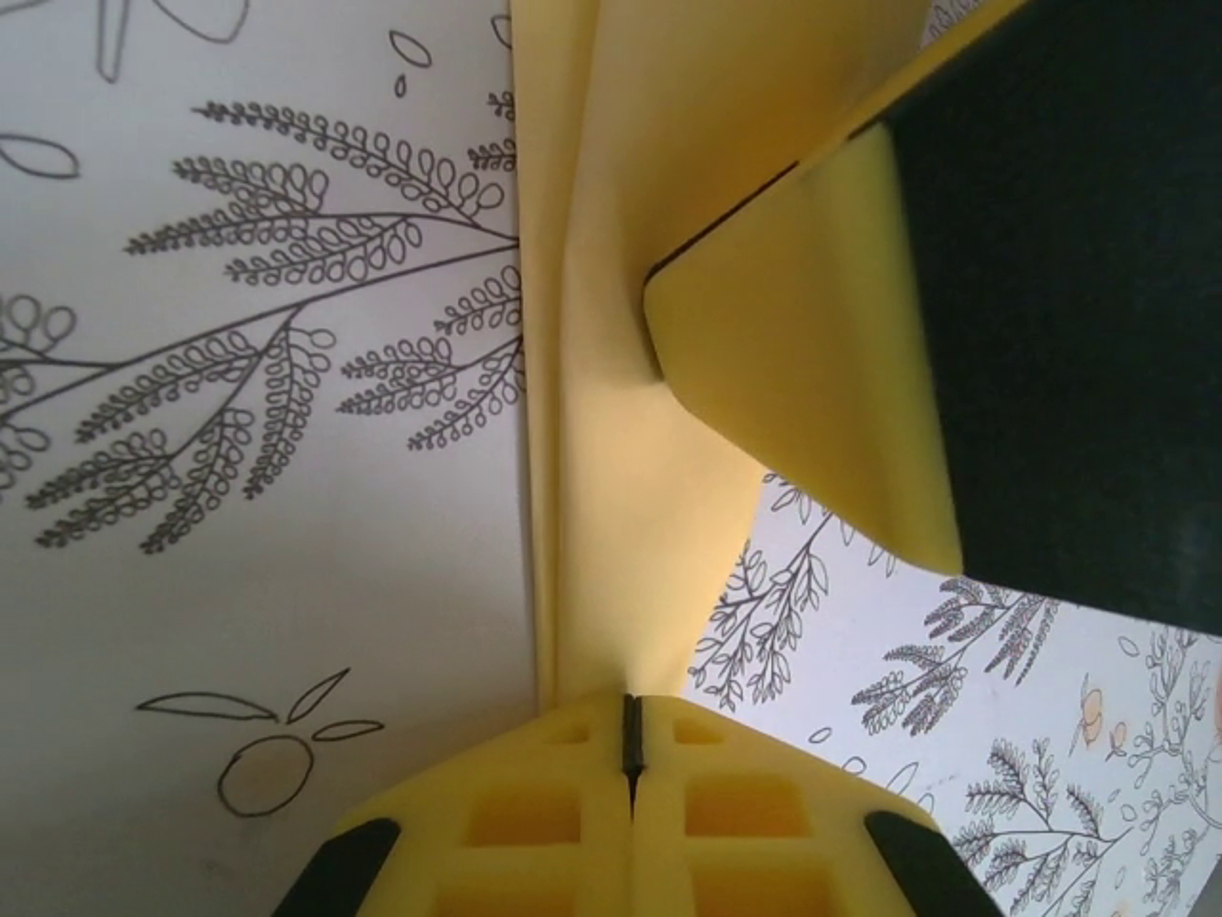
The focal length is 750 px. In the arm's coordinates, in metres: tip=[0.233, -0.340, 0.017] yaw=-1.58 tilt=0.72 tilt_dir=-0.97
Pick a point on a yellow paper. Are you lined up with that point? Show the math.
Yellow paper: at (711, 94)
Going straight down, the gripper lands at: (615, 722)
Offset right in the picture ≈ 0.013 m
Offset up in the picture ≈ 0.081 m
Picture right, in the arm's axes = (cos(yaw), sin(yaw)) = (cos(-1.58), sin(-1.58)) = (-0.009, -1.000)
Picture up, in the arm's axes = (-sin(yaw), cos(yaw)) = (1.000, -0.009)
Move = offset right · picture right + offset up · picture up = 0.013 · (-0.009, -1.000) + 0.081 · (1.000, -0.009) = (0.081, -0.014) m
New position = tip + move = (0.233, -0.340) + (0.081, -0.014) = (0.314, -0.354) m
Length of the move = √(0.081² + (-0.014)²) = 0.082 m
Lined up (within 0.02 m)? 0.082 ≥ 0.02, so no
